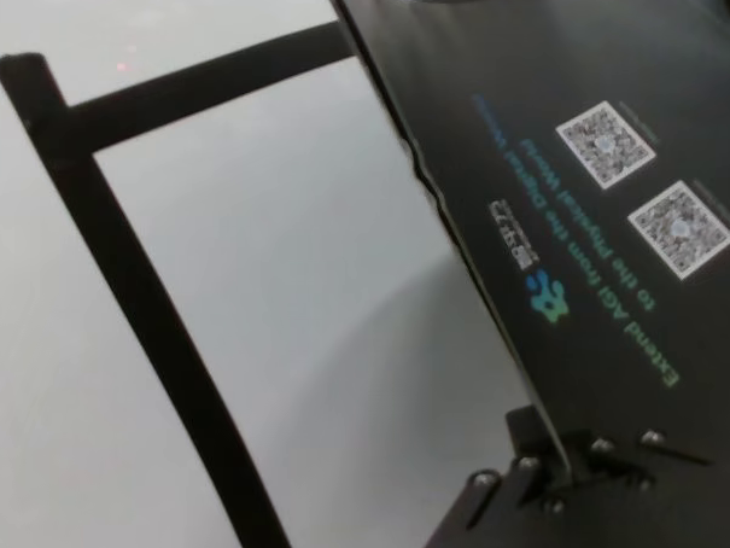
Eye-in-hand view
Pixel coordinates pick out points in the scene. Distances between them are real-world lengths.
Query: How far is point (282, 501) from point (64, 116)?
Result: It comes to 14.8 centimeters.
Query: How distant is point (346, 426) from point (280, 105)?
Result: Best guess: 12.4 centimeters.
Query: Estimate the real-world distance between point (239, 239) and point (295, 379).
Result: Best guess: 5.4 centimeters.
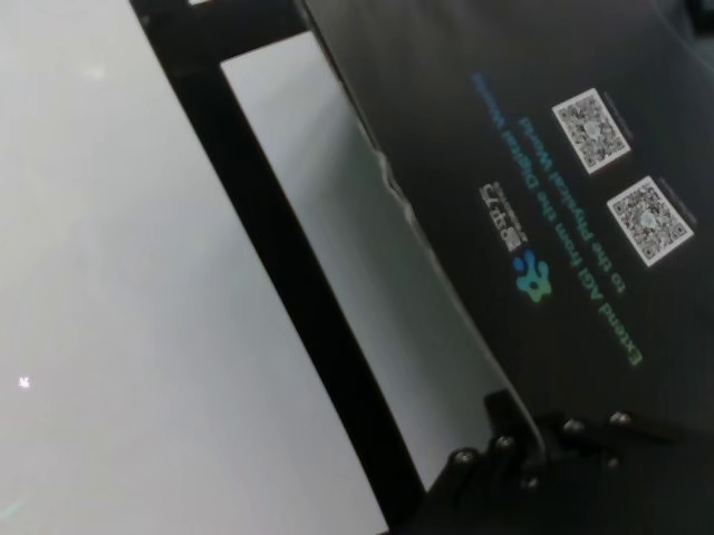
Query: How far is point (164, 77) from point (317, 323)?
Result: It comes to 7.8 centimeters.
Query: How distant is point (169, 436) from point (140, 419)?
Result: Best guess: 0.8 centimeters.
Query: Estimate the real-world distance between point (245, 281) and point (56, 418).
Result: Best guess: 5.6 centimeters.
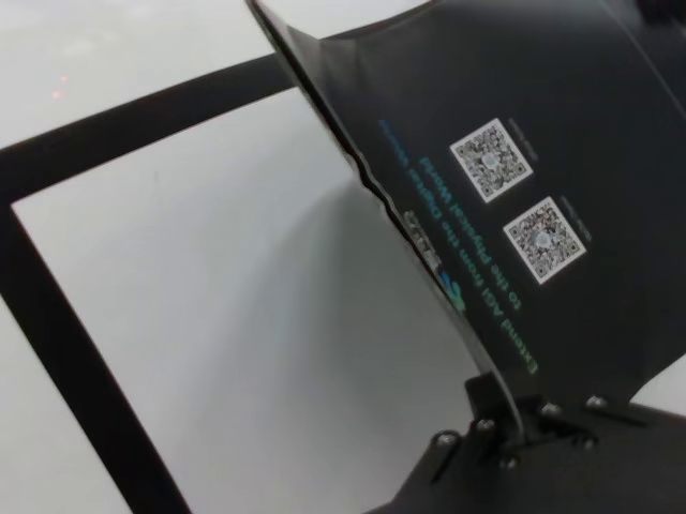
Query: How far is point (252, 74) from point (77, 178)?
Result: It comes to 8.3 centimeters.
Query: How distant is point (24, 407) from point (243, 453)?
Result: Best guess: 7.0 centimeters.
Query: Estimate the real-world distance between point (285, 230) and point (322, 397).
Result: Best guess: 6.5 centimeters.
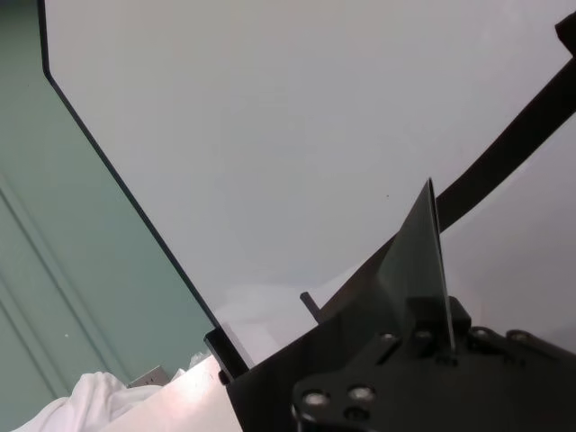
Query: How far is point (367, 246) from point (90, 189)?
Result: It comes to 173.2 centimeters.
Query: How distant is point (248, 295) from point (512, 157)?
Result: Best guess: 38.1 centimeters.
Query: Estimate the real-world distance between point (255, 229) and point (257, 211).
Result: Best guess: 2.8 centimeters.
